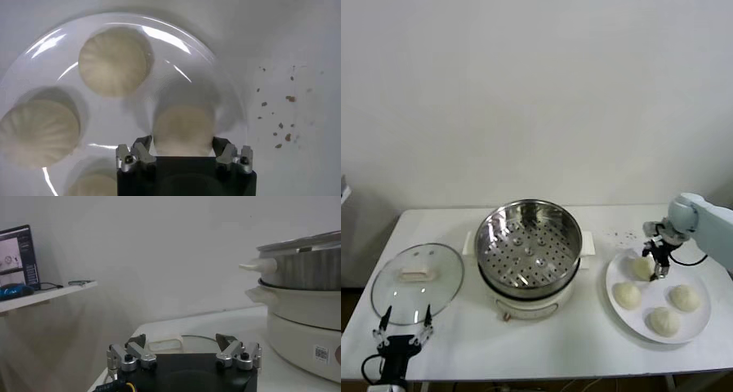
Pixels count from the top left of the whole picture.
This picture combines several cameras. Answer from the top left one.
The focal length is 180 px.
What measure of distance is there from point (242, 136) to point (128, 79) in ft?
0.540

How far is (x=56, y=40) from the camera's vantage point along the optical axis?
0.212 meters

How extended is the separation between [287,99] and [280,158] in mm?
87

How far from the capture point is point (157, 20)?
0.218 metres

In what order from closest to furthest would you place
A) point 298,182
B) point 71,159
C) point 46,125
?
point 46,125, point 71,159, point 298,182

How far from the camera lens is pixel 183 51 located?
0.745 ft

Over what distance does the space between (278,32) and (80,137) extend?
1.026 feet

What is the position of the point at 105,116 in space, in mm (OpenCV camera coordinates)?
(-89, 22, 234)

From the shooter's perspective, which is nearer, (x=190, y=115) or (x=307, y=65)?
(x=190, y=115)

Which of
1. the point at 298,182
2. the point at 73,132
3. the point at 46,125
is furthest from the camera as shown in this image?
the point at 298,182

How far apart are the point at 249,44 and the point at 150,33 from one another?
141 millimetres

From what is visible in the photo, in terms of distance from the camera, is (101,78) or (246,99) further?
(246,99)

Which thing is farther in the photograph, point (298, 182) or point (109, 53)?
point (298, 182)

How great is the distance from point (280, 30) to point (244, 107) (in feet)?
0.409

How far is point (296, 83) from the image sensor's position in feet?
0.839

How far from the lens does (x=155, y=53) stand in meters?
0.230

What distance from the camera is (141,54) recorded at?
0.215m

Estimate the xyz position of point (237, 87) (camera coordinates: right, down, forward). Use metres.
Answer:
(0.091, -0.018, 0.250)

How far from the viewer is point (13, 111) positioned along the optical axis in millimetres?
187

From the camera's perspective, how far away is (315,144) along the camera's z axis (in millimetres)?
257

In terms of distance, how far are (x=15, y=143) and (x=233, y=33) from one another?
0.293 metres

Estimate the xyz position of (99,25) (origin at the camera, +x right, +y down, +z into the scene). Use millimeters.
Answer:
(-90, -92, 216)

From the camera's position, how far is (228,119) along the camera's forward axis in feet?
0.770
